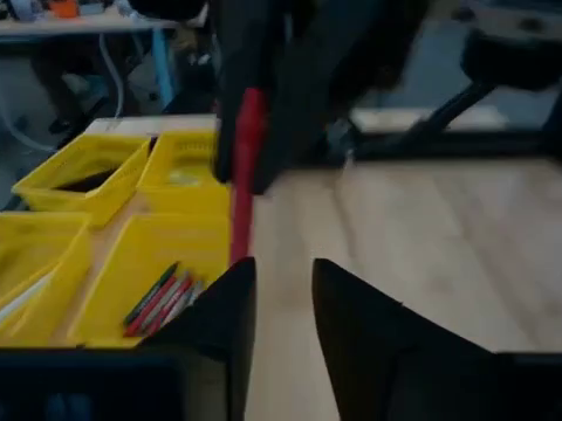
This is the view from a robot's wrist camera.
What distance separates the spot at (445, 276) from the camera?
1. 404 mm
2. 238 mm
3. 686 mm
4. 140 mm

1. 404 mm

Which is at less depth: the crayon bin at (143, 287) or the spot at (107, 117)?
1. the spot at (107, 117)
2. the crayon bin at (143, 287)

2. the crayon bin at (143, 287)

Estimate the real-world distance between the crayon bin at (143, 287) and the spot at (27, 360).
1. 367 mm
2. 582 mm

1. 367 mm

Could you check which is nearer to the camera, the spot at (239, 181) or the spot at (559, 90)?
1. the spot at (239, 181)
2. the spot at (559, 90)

1. the spot at (239, 181)

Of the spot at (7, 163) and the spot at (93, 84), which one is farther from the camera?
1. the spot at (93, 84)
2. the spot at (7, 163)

1. the spot at (93, 84)

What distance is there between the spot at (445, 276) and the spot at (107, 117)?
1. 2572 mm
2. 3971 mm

1. 2572 mm

